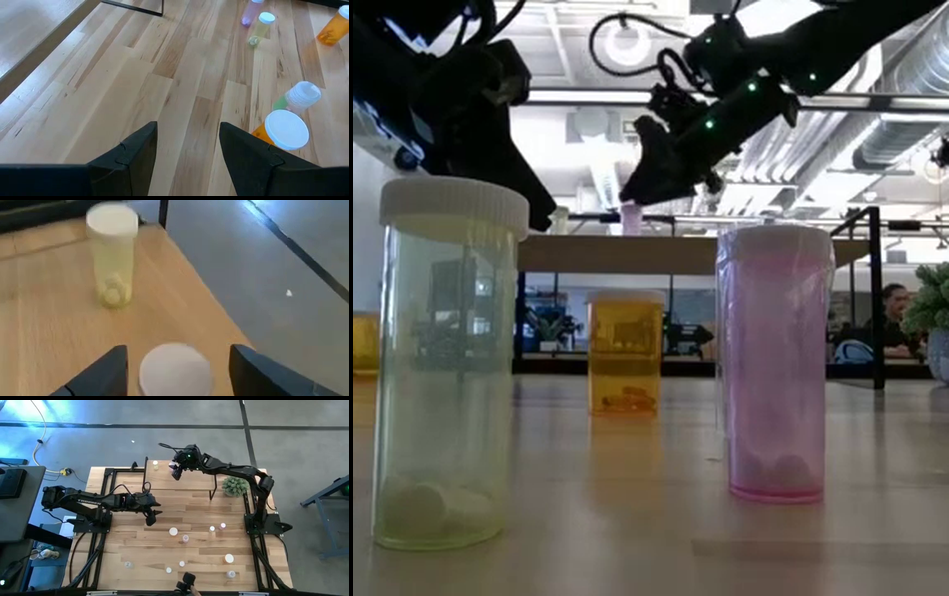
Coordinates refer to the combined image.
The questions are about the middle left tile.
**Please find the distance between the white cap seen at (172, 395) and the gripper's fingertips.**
Measured at the fingertips, my distance to the white cap seen at (172, 395) is 1.3 centimeters.

